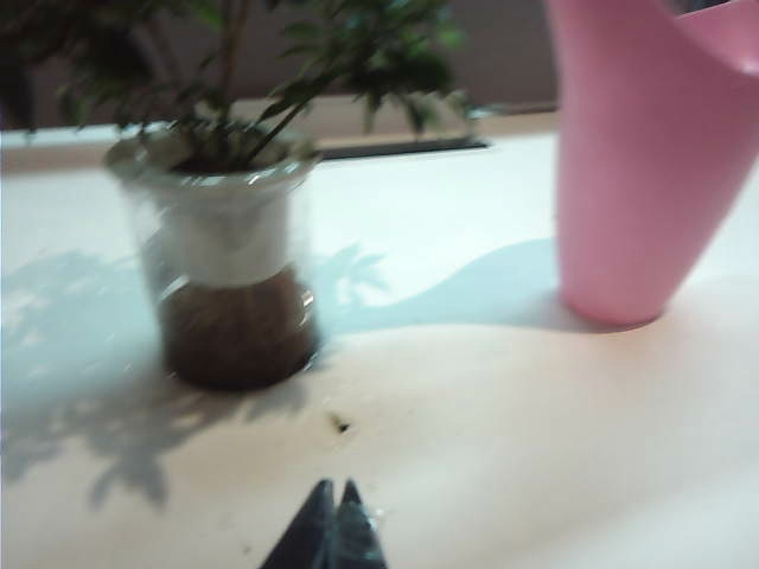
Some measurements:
(1) The gripper tips — how far from the plant, in centimeters? Digits only.
Solution: 23.7
